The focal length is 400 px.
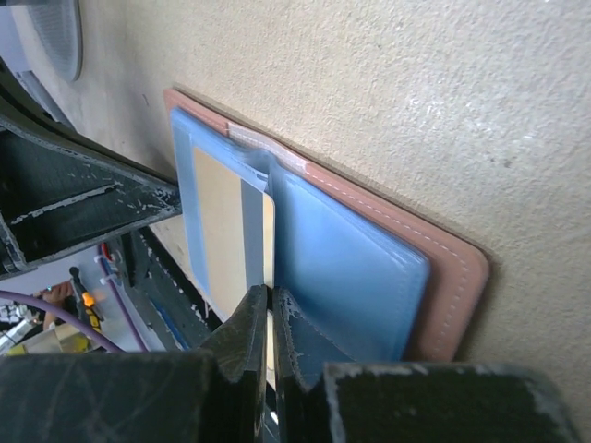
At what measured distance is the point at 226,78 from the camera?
14.9 centimetres

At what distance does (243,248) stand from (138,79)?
0.418ft

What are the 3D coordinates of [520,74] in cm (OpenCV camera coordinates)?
(4.0, -2.6, 7.3)

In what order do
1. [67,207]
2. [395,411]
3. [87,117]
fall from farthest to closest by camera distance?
[87,117] → [67,207] → [395,411]

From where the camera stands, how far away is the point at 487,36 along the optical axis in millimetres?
75

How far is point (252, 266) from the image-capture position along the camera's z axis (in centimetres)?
15.9

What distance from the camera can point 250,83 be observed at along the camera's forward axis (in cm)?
13.8

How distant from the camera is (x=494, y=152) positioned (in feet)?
0.267

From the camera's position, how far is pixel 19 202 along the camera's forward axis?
182mm

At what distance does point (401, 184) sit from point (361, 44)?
3.5cm

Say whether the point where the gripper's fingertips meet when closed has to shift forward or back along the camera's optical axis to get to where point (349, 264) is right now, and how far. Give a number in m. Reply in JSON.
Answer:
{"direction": "back", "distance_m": 0.032}

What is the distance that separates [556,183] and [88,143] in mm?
193

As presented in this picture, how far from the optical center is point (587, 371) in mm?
81

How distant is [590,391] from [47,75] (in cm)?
51.6

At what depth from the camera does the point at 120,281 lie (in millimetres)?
453

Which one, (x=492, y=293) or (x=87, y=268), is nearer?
(x=492, y=293)

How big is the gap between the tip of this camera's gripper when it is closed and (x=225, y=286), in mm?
47

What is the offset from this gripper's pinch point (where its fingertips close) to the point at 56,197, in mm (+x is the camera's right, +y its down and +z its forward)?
(-106, -40, 39)

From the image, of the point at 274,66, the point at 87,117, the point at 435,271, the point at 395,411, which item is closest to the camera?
the point at 395,411

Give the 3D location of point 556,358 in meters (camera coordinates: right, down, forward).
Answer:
(0.054, 0.029, 0.085)

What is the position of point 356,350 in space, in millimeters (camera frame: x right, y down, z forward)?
(19, 40, 124)

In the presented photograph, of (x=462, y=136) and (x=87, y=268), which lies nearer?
(x=462, y=136)

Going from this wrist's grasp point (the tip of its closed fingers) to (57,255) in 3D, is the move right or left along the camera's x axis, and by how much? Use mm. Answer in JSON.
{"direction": "left", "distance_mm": 104}

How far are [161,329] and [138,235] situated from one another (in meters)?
0.088

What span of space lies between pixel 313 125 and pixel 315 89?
0.010 meters

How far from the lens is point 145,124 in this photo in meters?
0.233

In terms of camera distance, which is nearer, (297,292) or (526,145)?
(526,145)
